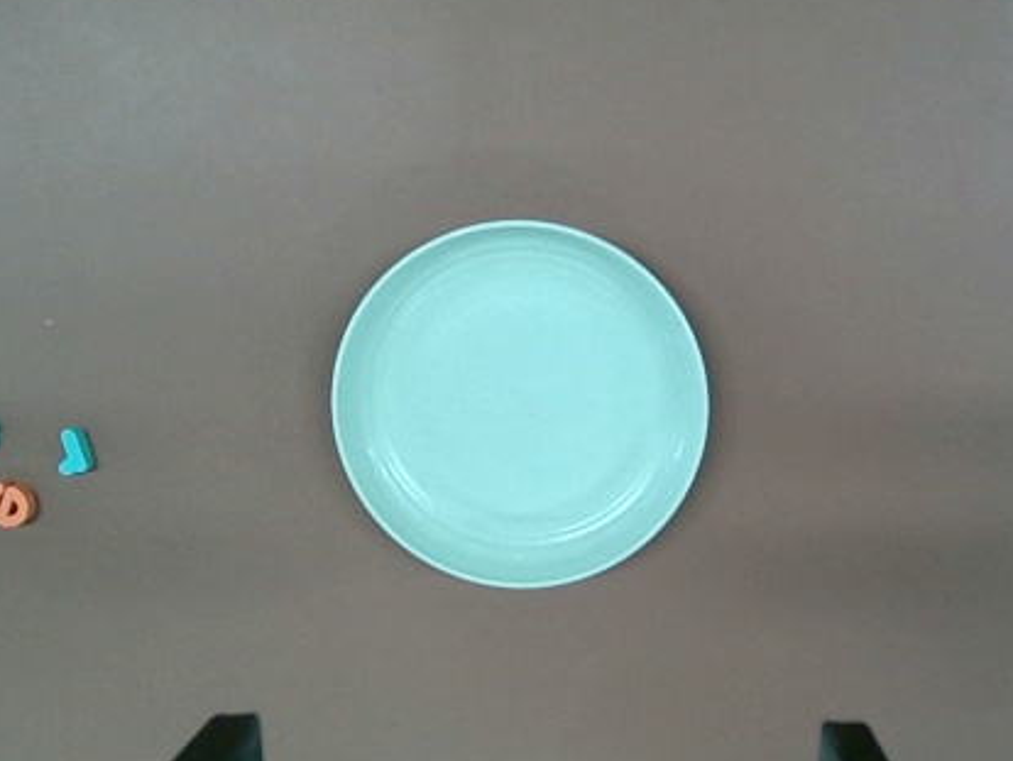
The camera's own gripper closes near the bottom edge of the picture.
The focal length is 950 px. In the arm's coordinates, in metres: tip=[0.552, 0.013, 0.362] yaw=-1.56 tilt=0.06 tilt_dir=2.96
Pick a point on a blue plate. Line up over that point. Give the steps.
Blue plate: pixel (522, 395)
Where the gripper would land: (594, 391)
Gap right in the image ≈ -0.040 m
Gap up in the image ≈ -0.003 m
Image right, in the arm's axes = (cos(yaw), sin(yaw)) = (cos(-1.56), sin(-1.56)) = (0.011, -1.000)
Image up, in the arm's axes = (-sin(yaw), cos(yaw)) = (1.000, 0.011)
Move = gap right * image right + gap up * image up = -0.040 * (0.011, -1.000) + (-0.003) * (1.000, 0.011) = (-0.003, 0.040) m
Target = tip + move = (0.552, 0.013) + (-0.003, 0.040) = (0.549, 0.053) m
Distance to move = sqrt((-0.003)^2 + 0.040^2) = 0.040 m
Lined up before the move (within 0.02 m)? 0.040 >= 0.02, so no
